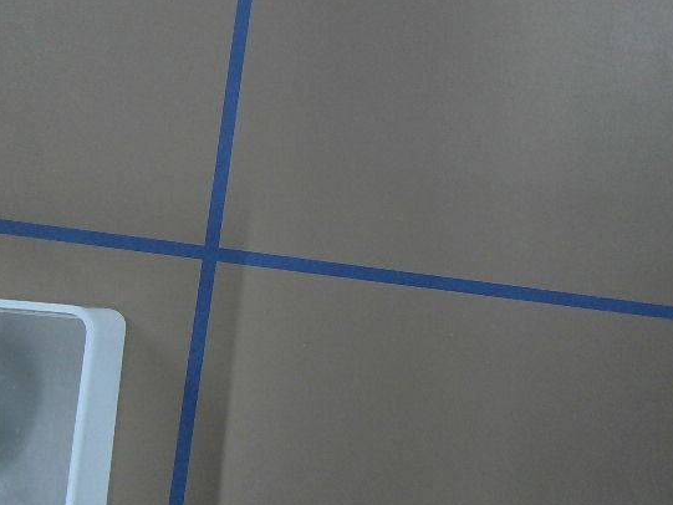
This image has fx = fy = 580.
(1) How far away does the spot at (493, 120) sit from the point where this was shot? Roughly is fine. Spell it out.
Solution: Forty-four centimetres
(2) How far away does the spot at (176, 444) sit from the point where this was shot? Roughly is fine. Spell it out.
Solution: Forty-one centimetres
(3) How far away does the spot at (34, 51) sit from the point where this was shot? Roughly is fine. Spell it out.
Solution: Forty-one centimetres
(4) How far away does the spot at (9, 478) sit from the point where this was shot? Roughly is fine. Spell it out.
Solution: Thirty-nine centimetres
